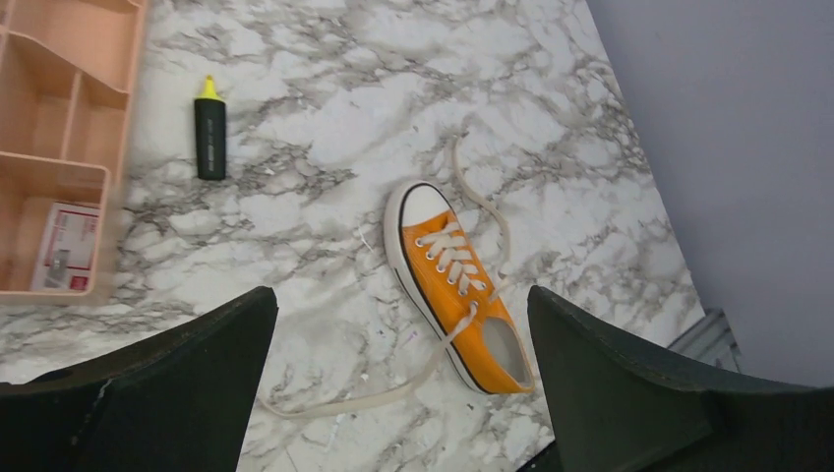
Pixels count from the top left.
Prompt: What forward advance puts the fingertips level with the yellow cap at <209, 91>?
Response: 277mm

Prompt: In this wrist-cam shot, is the shoe at <441, 274> on the left or the right side of the fingers?
Response: Right

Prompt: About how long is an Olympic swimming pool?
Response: 50 metres

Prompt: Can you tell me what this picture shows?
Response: Two black gripper fingers reach over a white and grey marbled surface where an orange shoe with untied laces lies, with a divided pinkish tray off to the left.

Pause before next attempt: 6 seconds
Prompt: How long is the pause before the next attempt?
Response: 6 seconds

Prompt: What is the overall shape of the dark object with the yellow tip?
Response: A narrow rectangle with a small tip

Prompt: How should I move, left or right, to get my gripper in line with the yellow cap at <209, 91>?
Response: Left

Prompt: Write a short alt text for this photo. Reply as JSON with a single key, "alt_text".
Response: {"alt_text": "An orange sneaker with long loose laces on a marble-patterned surface"}

